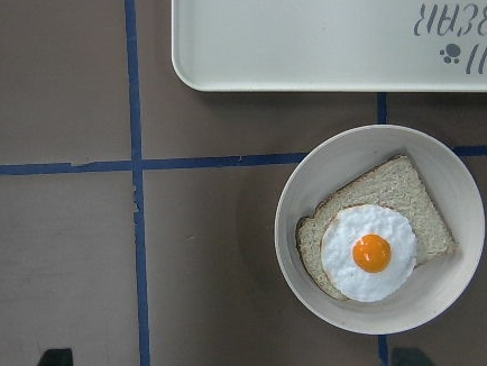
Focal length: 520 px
For someone being photographed and looking back at this camera, is the plate located at x=342, y=158 on their right or left? left
Scanning this image left to right, as in English, would you reach the plate located at x=342, y=158 before or after the centre? after
